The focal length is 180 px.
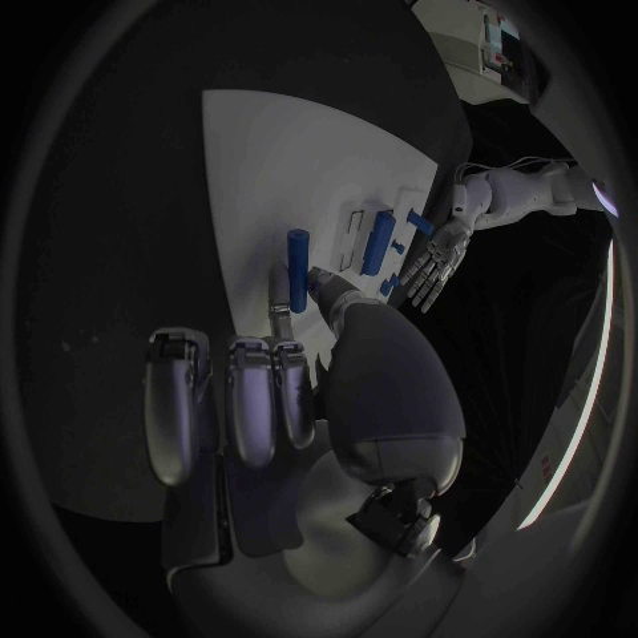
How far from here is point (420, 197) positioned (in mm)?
255

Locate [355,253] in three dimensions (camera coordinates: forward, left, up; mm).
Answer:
(189, -45, 57)

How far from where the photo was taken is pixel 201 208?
0.080 m

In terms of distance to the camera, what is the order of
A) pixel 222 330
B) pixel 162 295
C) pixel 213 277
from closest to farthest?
pixel 162 295 < pixel 213 277 < pixel 222 330

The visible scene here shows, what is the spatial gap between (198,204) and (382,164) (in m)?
0.175

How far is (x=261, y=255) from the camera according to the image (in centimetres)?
12.4

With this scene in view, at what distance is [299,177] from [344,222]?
0.069 m

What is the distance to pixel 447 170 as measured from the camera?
1.006ft

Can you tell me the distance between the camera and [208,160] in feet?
0.224

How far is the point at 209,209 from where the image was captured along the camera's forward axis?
0.276ft

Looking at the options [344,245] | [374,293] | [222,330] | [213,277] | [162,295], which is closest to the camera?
[162,295]

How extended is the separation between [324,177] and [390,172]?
104 millimetres

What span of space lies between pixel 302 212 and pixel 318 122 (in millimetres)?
55

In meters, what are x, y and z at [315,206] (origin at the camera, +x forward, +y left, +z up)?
(0.134, -0.001, 0.072)

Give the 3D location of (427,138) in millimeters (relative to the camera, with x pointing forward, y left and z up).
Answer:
(183, -168, 213)

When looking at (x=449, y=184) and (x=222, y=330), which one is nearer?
(x=222, y=330)

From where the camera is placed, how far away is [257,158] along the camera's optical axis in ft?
0.280

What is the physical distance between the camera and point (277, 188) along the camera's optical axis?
10.4cm

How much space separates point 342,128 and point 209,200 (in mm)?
105

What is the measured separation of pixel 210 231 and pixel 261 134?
54 millimetres

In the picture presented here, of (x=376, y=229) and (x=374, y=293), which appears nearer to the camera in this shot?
(x=376, y=229)

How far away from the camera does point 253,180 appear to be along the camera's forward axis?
9.1 centimetres

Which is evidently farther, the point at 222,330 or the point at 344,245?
the point at 344,245
